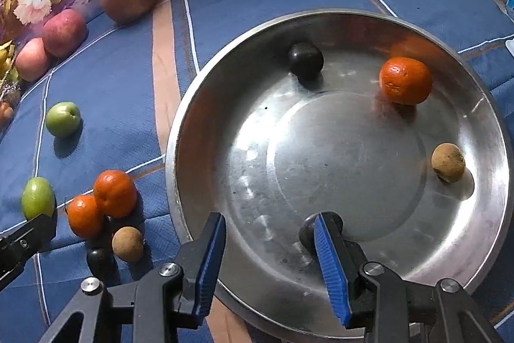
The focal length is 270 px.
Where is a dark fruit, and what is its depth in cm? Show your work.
Position in the image: (306, 58)
Endpoints: (288, 60), (324, 60)
Span in pixels = 324 - 288 = 36 px
Real span ≈ 2.7 cm
Distance from the camera = focal length · real span / span in pixels = 270 · 2.7 / 36 = 20.2 cm
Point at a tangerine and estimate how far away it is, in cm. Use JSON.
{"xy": [114, 189], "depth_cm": 16.5}
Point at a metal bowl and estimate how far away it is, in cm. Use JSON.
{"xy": [267, 150], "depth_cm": 18.5}
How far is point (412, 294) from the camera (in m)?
0.065
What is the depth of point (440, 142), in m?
0.163
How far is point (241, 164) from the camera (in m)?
0.184
